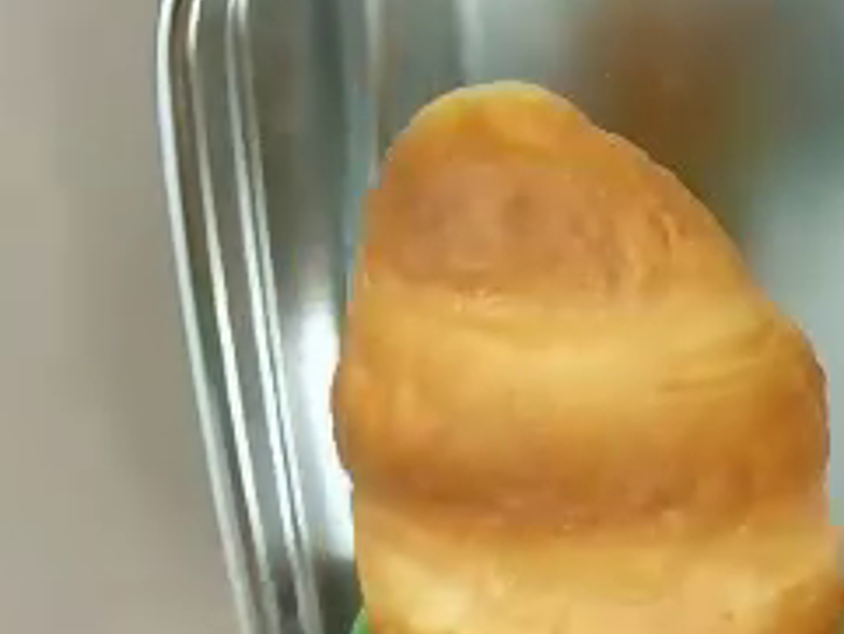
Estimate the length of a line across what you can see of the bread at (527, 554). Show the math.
True size ≈ 4.2 cm
Edges: (361, 578), (829, 511)
Size in pixels = √((829 − 361)² + (578 − 511)²) = 473 px
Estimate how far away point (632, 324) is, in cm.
10.4
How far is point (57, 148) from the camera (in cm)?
20.8
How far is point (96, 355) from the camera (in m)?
0.223
